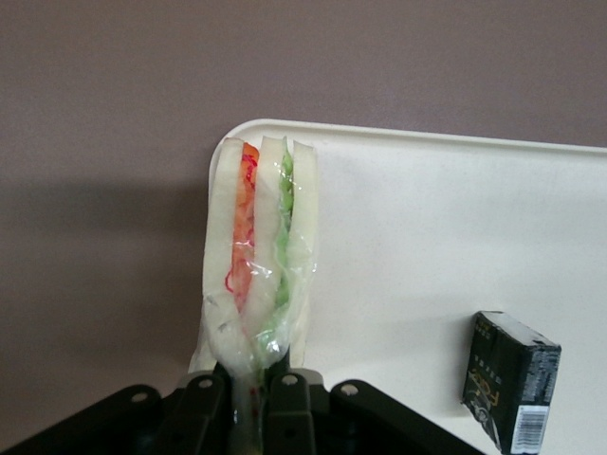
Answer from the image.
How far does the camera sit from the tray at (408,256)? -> about 24.9 cm
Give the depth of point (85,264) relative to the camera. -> about 23.1 cm
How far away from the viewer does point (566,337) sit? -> about 27.1 cm
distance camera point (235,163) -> about 15.8 cm
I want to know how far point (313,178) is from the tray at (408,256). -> about 11.9 cm
